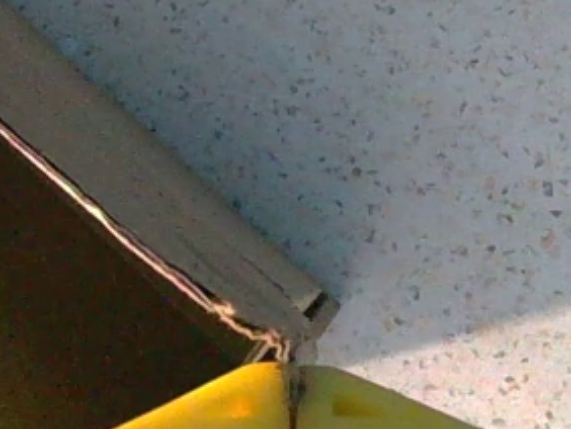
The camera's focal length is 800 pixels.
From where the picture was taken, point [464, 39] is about two hundred forty-four millimetres away.
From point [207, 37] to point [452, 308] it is one hundred eighteen millimetres.
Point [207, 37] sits two hundred sixty-one millimetres from the camera.
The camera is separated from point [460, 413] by two hundred fifty-four millimetres.
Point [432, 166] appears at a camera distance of two hundred fifty millimetres.
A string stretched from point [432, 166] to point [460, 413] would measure seventy-seven millimetres.
